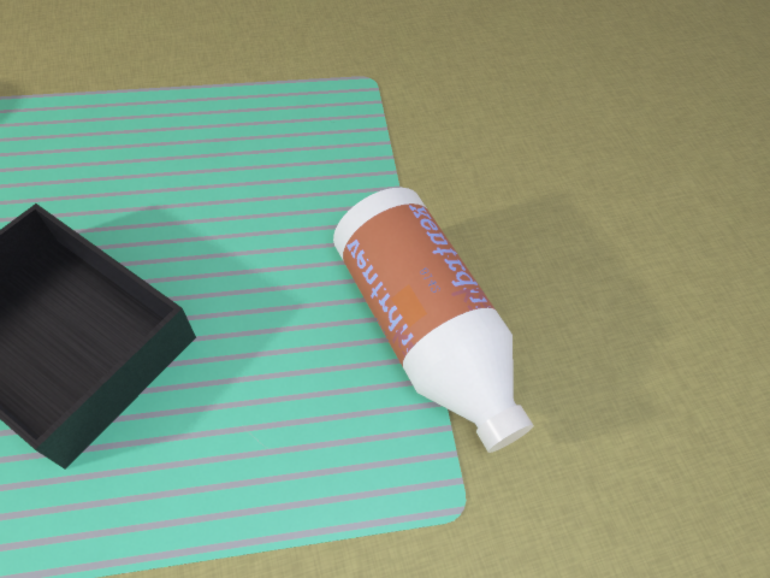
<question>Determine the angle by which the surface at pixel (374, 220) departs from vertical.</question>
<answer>67 deg</answer>
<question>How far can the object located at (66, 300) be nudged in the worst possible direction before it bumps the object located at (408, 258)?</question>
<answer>106 mm</answer>
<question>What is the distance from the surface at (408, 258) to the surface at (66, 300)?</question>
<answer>235 mm</answer>
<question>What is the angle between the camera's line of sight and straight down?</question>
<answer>31 deg</answer>
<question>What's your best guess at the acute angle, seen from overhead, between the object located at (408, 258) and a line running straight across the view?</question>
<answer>63 deg</answer>
